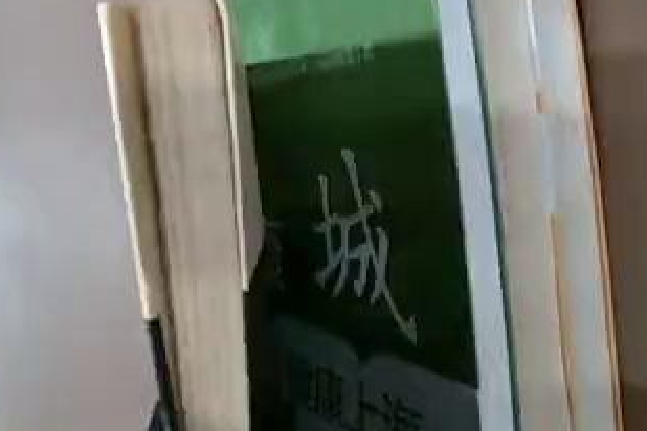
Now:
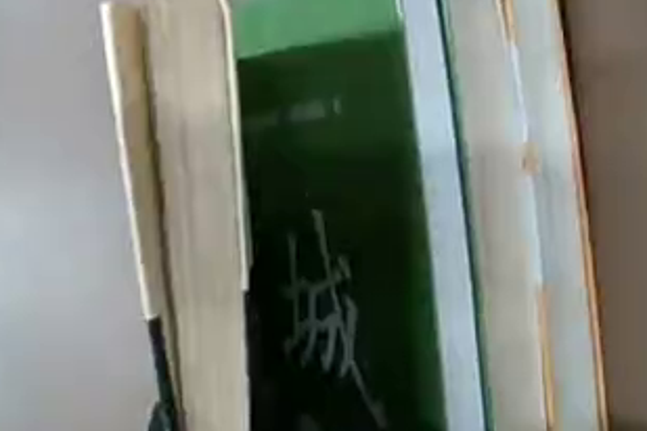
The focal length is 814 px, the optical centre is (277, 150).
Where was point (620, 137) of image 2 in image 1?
[627, 75]
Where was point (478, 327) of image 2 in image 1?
[500, 248]
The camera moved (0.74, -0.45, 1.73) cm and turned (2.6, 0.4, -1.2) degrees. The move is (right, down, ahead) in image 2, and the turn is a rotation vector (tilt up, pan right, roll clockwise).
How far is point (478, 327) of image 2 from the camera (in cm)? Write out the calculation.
In image 1: (500, 248)
Lens distortion: small
Corrected for the turn = (500, 248) rotated by (-2.6, -0.4, 1.2) degrees = (493, 290)
Parallax in y = 290 − 327 = -37 px
Pixels from centre = 290 − 150 = 140 px
Depth = (focal length × move down − pixels from centre × move ahead) / parallax = (814 × (-0.45) − 140 × 1.73) / (-37) = (-366.3 − 242.2) / (-37) = -608.5 / (-37) = 16.4 cm
